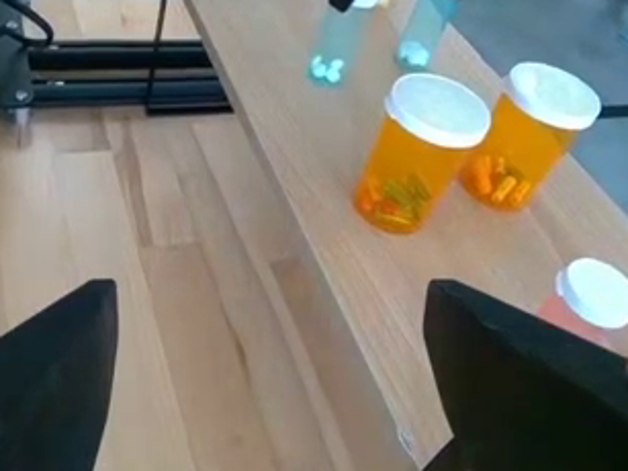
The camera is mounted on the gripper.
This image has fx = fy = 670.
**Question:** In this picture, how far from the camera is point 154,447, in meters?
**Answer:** ~0.372 meters

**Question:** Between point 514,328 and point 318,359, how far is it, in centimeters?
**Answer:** ~36.3 centimeters

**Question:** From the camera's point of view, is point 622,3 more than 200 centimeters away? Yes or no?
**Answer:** yes

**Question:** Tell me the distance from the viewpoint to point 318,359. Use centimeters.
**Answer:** ~44.8 centimeters

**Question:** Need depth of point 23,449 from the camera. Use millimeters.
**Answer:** ~65 millimeters

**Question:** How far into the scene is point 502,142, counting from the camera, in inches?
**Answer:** ~13.9 inches

